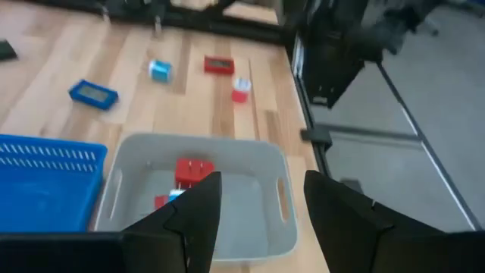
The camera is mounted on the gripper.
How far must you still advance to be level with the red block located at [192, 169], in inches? Roughly 6.7 inches
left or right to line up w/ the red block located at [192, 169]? Left
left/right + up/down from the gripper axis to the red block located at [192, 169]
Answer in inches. 2.9 inches left, 3.2 inches down
